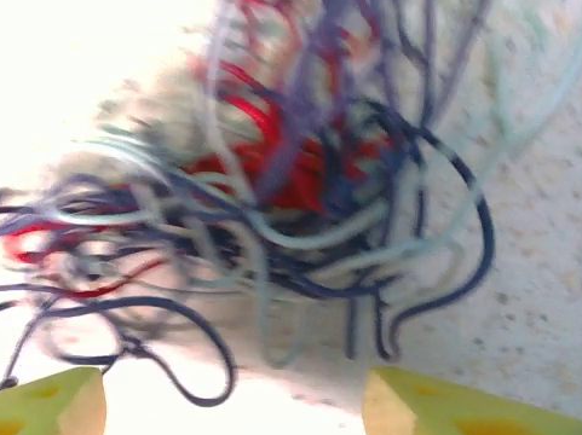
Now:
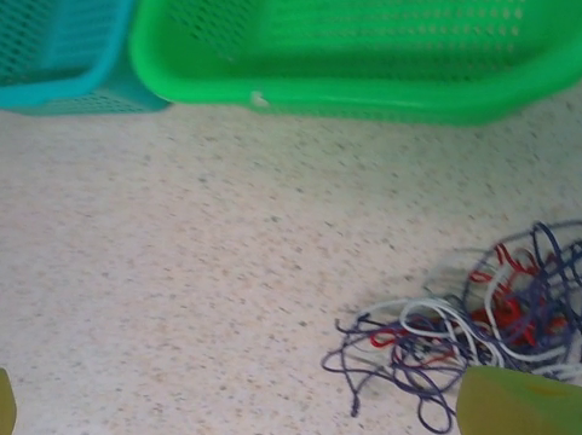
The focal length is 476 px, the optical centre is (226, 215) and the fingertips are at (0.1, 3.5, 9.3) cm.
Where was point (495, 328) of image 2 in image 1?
[239, 179]
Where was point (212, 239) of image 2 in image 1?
out of view
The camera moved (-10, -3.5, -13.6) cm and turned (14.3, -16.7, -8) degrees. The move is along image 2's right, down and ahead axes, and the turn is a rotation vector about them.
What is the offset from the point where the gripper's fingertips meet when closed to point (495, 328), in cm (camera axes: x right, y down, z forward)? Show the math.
Match in image 1: (239, 179)
Lens distortion: small
Corrected for the turn = (239, 179) rotated by (-14.3, 16.7, 8) degrees = (381, 313)
Shift in x = 381 - 495 = -114 px
Pixels from centre = 381 - 226 = 155 px
Depth = (focal length * move right - pixels from centre * move ahead) / shift = (476 * (-10) - 155 * (-13.6)) / (-114) = (-4760 - (-2108)) / (-114) = -2652 / (-114) = 23.3 cm
Right of the camera ≈ 13.4 cm
Down from the camera ≈ 5.6 cm
Offset = (right, down, depth) - fingertips = (13.4, 5.6, 23.3) - (0.1, 3.5, 9.3) = (13.3, 2.1, 14.0) cm
Would the fingertips close on that exact spot? no
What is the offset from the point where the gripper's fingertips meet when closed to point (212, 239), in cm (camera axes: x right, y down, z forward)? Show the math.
Match in image 1: out of view, so can't triangulate
Estimated depth ≈ 35.1 cm
Right of the camera = (x - centre x) * depth / focal length = (212 - 226) * 35.1 / 476 = -1.0 cm
Down from the camera = (y - centre y) * depth / focal length = (239 - 215) * 35.1 / 476 = 1.8 cm
Offset = (right, down, depth) - fingertips = (-1.0, 1.8, 35.1) - (0.1, 3.5, 9.3) = (-1.1, -1.7, 25.8) cm
Would the fingertips close on that exact spot? no
